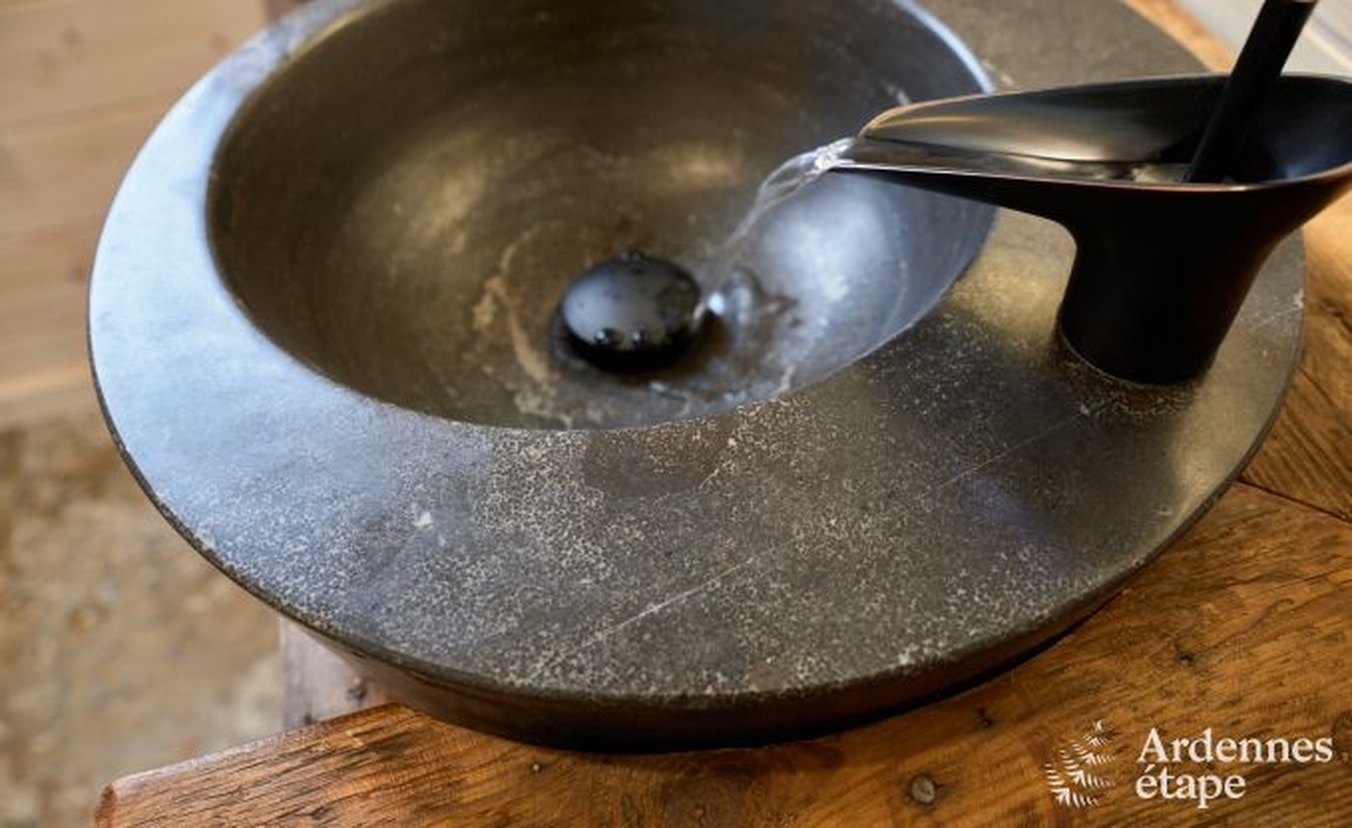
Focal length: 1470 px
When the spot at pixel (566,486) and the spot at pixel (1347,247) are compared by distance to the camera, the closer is the spot at pixel (566,486).
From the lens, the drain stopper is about sixty-seven centimetres away.
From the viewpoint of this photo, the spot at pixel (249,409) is fifty-two centimetres away.
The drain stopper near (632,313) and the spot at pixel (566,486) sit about eighteen centimetres from each other.
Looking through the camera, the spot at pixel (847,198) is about seventy centimetres away.
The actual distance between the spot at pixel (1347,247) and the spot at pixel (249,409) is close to forty-six centimetres.
